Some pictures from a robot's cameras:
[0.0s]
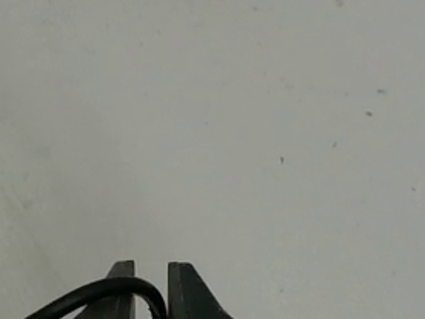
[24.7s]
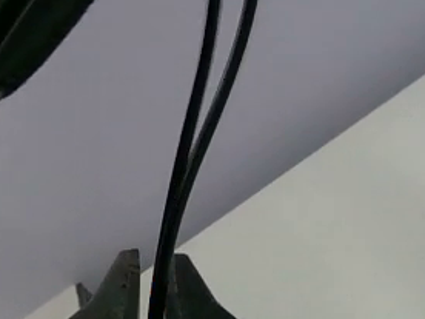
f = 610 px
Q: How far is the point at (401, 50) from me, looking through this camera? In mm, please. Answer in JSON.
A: {"result_mm": 762}
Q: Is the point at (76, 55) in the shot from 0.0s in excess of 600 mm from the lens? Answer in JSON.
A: {"result": false}
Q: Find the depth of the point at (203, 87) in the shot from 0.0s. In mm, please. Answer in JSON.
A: {"result_mm": 472}
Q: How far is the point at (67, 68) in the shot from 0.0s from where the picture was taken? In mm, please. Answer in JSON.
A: {"result_mm": 442}
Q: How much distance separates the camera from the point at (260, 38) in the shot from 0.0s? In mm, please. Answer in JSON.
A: {"result_mm": 508}
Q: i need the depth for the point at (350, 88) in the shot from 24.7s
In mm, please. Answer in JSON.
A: {"result_mm": 760}
